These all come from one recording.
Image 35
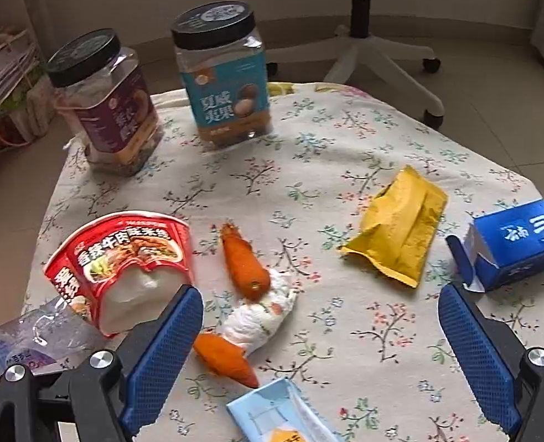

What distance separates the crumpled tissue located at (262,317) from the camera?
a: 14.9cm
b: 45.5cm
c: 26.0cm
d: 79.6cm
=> c: 26.0cm
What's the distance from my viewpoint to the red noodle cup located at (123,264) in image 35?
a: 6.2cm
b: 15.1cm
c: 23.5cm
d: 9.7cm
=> c: 23.5cm
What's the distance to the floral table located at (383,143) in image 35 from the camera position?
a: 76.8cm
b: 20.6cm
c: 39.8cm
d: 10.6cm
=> c: 39.8cm
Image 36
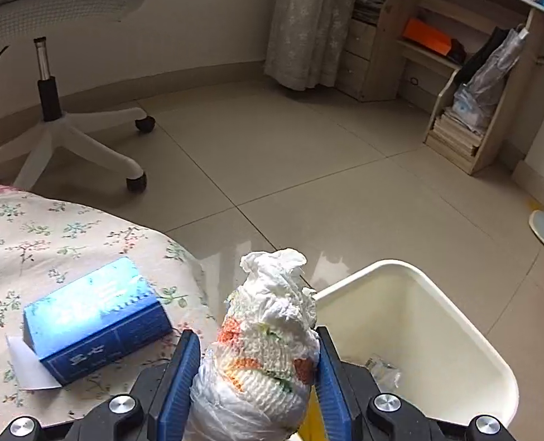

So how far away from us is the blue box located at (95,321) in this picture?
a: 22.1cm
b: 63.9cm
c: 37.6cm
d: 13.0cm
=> a: 22.1cm
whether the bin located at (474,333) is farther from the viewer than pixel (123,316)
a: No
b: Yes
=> b: Yes
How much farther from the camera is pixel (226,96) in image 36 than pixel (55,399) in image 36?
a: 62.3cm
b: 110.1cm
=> b: 110.1cm
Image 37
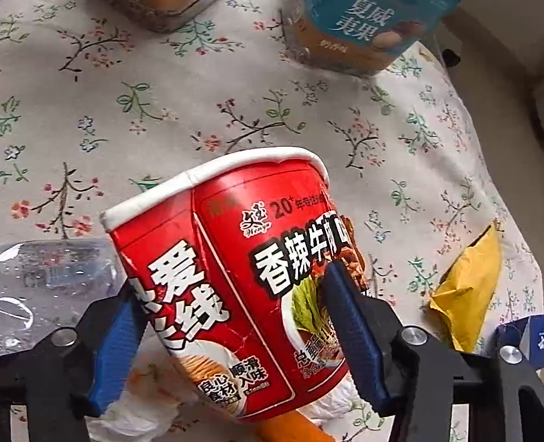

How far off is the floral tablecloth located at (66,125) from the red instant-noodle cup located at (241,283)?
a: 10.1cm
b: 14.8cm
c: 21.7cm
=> b: 14.8cm
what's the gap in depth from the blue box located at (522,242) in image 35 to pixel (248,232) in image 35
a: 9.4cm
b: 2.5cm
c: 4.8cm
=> a: 9.4cm
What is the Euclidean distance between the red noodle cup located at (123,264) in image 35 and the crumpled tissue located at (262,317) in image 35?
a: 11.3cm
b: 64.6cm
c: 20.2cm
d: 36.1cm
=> a: 11.3cm
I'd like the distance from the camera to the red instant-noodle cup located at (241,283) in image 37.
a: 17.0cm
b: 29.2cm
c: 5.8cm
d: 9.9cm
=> d: 9.9cm
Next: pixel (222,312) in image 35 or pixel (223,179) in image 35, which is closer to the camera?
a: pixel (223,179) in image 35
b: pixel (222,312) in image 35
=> b: pixel (222,312) in image 35
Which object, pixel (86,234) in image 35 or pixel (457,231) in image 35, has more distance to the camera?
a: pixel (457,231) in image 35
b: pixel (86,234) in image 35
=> a: pixel (457,231) in image 35
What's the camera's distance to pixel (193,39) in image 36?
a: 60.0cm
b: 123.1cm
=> b: 123.1cm
